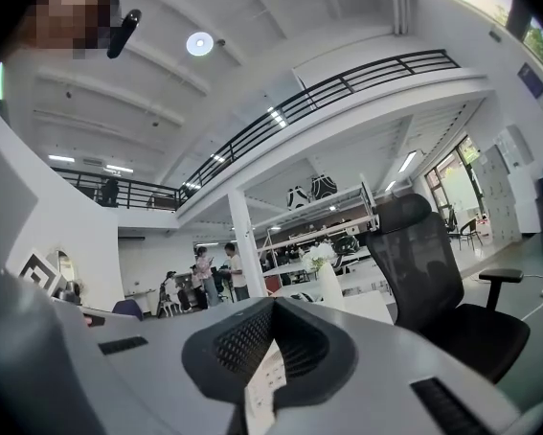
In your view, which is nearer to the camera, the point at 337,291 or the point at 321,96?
the point at 337,291

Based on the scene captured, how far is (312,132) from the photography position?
1.914 meters

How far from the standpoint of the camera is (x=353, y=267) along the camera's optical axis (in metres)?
2.165

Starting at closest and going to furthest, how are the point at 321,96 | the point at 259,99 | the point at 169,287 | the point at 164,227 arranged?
the point at 321,96 → the point at 169,287 → the point at 164,227 → the point at 259,99

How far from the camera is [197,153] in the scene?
598.7cm

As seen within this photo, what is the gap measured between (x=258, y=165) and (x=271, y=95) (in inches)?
149.78

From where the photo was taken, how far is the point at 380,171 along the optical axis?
139.82 inches

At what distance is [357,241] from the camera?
1845mm

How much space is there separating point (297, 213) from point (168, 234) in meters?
4.673

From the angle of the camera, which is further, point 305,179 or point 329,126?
point 305,179

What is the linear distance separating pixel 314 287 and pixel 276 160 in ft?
6.894

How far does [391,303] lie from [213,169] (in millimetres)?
4551

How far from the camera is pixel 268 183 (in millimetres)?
3369

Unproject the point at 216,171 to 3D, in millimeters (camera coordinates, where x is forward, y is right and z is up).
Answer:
(3468, -1370, 1174)

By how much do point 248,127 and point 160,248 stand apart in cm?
455.1

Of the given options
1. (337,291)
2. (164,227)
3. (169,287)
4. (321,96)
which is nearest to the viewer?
(337,291)

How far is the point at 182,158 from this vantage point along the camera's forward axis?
4.622 m

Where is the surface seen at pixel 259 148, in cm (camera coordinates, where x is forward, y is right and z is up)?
(230.6, -21.2, 114.3)

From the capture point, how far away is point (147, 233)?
3.983m

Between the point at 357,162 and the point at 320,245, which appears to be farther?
the point at 357,162

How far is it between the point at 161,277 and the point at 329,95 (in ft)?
20.750

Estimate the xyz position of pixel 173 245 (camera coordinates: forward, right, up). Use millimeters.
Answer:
(4514, -3445, -953)

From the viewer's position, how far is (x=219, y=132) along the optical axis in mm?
5277
